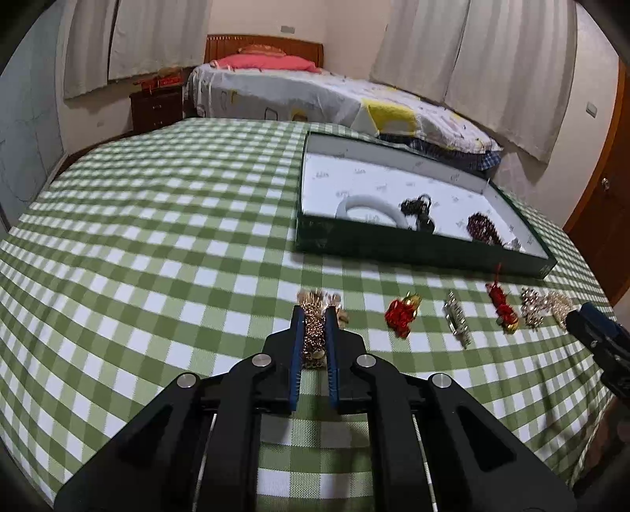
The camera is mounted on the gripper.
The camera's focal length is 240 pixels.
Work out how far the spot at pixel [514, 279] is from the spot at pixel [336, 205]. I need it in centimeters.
Straight line: 22.2 centimeters.
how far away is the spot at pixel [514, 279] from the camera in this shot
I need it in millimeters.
That's 207 millimeters.
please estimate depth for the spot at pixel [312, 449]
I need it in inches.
It's roughly 3.5 inches from the lens.
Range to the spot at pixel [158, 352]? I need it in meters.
The camera is 0.107 meters from the spot at pixel [158, 352].
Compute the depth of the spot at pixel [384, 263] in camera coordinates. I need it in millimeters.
Its depth is about 189 millimeters.
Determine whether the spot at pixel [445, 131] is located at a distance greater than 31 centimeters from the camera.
yes
